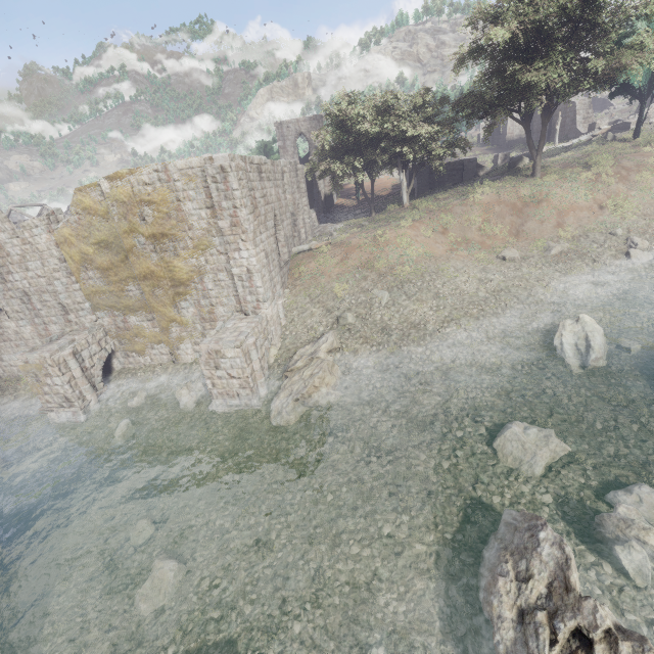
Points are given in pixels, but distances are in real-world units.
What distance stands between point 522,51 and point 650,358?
21508 millimetres

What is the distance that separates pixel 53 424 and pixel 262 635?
49.9ft

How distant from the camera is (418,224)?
872 inches

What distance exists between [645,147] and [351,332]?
86.1ft

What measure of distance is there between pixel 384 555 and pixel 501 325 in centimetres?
1121

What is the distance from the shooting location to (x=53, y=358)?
1496cm

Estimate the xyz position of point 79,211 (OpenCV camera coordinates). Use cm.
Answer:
(-1140, -533, 1504)

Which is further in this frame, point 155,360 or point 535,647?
point 155,360

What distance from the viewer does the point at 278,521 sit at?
9766mm

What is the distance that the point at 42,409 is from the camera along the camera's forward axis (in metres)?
16.2

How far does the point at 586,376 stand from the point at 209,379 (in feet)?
48.3

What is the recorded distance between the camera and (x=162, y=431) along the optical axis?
47.4ft

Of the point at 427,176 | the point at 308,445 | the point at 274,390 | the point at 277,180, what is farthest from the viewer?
the point at 427,176

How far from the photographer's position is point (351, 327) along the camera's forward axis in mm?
16812

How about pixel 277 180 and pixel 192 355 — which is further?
pixel 277 180

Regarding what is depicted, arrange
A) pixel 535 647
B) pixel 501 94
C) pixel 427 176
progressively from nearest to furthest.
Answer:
1. pixel 535 647
2. pixel 501 94
3. pixel 427 176

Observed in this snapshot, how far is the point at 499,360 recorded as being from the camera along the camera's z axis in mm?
13383

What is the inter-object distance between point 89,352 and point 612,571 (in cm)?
2117

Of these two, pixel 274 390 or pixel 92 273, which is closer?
pixel 274 390

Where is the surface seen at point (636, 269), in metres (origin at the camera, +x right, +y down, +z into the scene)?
(16.44, -3.07, 17.39)

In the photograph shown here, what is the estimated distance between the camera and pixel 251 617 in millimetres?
7875

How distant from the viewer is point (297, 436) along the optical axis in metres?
12.4

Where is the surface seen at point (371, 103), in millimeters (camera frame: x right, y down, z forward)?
(3439, -17273, 25297)
